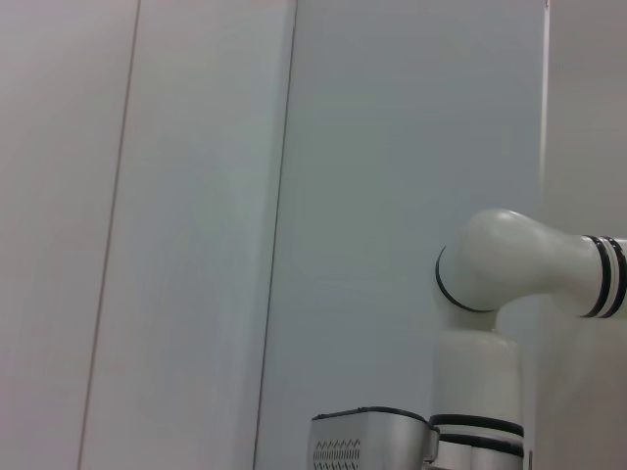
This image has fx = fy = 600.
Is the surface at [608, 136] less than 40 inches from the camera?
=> No.
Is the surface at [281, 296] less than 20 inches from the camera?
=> No.
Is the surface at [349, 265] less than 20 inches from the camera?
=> No.
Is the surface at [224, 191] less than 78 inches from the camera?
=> Yes.
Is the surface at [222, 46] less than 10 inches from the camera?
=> No.
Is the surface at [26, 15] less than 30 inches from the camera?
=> Yes.
